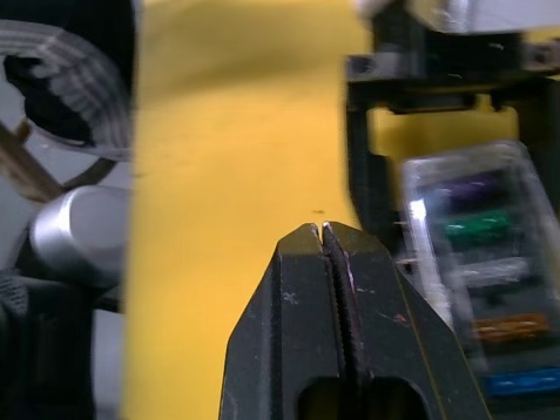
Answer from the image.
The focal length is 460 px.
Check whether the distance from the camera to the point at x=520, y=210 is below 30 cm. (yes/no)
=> yes
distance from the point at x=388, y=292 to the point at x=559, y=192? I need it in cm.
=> 12.8 cm
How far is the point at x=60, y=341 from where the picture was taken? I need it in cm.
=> 31.7 cm
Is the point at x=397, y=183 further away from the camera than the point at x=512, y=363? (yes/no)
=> yes
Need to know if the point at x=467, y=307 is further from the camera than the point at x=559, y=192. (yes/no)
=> no
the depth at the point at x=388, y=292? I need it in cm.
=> 6.9 cm
